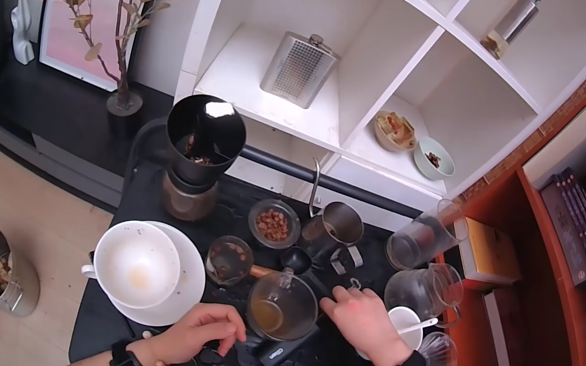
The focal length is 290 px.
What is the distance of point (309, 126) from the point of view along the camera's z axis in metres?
0.636

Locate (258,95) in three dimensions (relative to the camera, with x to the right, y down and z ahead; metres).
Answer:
(-0.080, -0.195, 0.627)

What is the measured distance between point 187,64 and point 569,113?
87.0 centimetres

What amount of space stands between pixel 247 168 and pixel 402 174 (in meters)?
0.533

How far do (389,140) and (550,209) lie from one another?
1.469 ft

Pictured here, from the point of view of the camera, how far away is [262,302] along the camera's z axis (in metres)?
0.371

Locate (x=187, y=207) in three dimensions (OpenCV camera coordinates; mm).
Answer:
(-153, 37, 397)

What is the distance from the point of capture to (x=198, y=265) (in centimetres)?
37.4

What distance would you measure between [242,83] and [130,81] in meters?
0.621

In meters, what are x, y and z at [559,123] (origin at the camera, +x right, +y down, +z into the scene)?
(0.632, -0.128, 0.457)

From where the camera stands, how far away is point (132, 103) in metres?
0.763

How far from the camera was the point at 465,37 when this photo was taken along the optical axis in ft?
1.299

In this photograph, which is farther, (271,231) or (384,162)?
(384,162)

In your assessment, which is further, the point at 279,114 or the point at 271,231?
the point at 279,114

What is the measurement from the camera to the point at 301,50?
1.796 feet

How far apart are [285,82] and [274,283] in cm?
43.2

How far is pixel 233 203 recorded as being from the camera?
1.591ft

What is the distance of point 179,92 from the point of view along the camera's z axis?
54.7cm

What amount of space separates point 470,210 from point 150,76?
3.870 ft

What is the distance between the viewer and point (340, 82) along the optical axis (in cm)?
81.7
